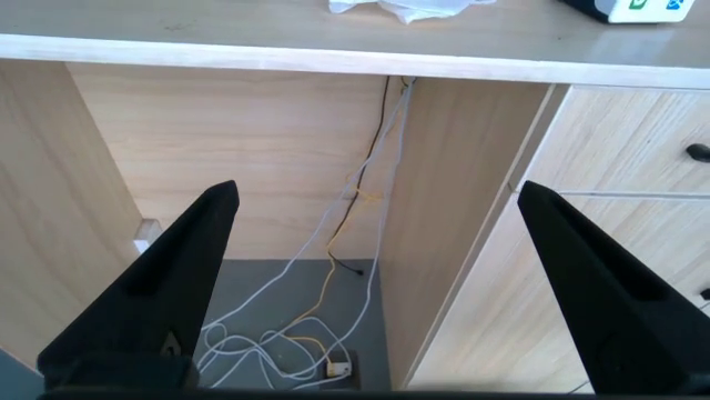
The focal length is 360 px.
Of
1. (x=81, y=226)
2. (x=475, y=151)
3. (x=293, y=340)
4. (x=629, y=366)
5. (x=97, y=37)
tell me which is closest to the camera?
(x=629, y=366)

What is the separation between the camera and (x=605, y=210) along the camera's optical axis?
432 millimetres

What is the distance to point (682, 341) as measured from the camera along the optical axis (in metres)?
0.073

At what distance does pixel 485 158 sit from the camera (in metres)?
0.469

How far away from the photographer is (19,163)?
672 mm

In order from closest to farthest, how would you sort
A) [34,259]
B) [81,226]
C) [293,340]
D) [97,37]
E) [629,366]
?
[629,366]
[97,37]
[34,259]
[81,226]
[293,340]

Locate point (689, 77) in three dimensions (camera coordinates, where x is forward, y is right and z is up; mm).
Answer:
(313, 276, 111)

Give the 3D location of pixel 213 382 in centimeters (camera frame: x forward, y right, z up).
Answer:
(104.9, -39.8, -47.9)

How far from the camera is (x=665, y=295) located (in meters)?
0.084

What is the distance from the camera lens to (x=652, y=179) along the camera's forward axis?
1.313ft

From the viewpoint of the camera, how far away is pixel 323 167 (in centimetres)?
98.5

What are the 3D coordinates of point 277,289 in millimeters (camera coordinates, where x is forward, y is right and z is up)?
(1191, -248, -251)

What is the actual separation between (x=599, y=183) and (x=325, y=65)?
1.035ft

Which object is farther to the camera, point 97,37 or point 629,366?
point 97,37

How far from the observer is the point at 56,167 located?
755mm

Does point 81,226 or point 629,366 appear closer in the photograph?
point 629,366

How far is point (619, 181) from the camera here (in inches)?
15.76

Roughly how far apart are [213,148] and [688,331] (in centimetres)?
97.4

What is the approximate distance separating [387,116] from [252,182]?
41.1 centimetres

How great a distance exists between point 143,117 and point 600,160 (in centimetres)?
90.0

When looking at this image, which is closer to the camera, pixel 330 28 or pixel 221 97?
pixel 330 28

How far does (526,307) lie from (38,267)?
2.931 ft

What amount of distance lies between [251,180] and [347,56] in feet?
2.562
